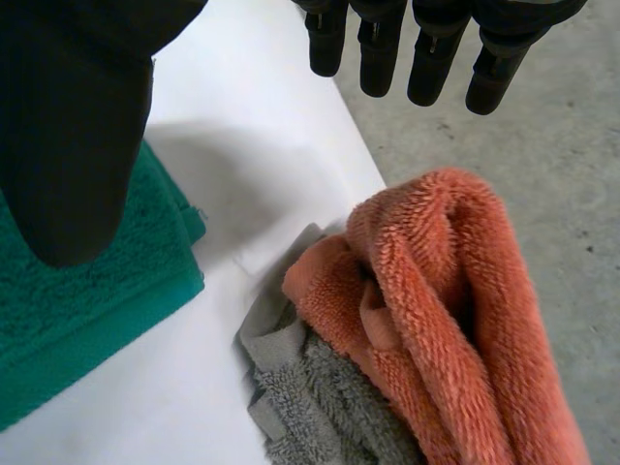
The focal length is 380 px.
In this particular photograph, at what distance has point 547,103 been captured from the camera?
464mm

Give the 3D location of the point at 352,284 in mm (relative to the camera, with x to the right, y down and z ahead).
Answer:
(21, 25, 177)

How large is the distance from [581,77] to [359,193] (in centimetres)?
29.4

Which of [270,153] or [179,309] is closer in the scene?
[179,309]

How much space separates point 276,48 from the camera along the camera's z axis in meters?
0.397

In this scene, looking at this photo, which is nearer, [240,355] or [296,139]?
[240,355]

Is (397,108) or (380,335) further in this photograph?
(397,108)

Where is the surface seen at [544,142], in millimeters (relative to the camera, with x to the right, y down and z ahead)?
(302, -110, 479)

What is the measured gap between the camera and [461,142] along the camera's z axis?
1.689ft

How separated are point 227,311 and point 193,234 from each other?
0.043m

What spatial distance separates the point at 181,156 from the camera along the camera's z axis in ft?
0.698

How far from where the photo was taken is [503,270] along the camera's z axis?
4.79 inches

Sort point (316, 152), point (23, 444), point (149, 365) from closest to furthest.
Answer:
point (23, 444) → point (149, 365) → point (316, 152)

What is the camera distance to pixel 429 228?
12.6 centimetres

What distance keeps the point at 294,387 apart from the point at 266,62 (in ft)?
0.977

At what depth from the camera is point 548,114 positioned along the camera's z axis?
468mm

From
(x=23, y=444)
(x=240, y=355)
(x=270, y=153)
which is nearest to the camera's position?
(x=23, y=444)

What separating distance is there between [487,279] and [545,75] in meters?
0.451

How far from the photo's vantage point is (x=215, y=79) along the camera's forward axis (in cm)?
27.2

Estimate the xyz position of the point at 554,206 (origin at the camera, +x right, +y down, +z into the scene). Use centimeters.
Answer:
(32.7, -3.0, 49.9)

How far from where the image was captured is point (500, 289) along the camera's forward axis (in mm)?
121

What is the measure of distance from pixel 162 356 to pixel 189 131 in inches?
5.13

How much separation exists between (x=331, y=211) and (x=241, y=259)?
151 millimetres
